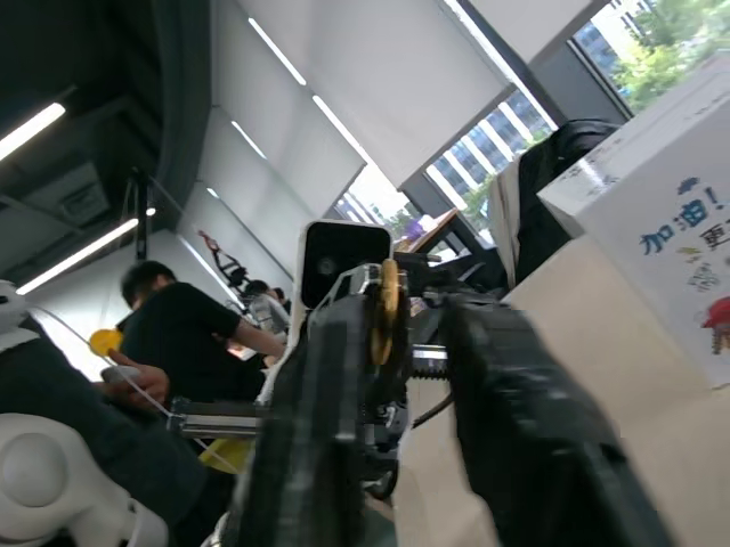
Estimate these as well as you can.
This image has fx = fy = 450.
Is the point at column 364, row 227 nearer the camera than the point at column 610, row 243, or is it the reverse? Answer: the point at column 364, row 227
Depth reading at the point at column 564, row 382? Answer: about 6.5 cm
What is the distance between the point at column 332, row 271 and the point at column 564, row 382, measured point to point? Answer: about 14.3 cm
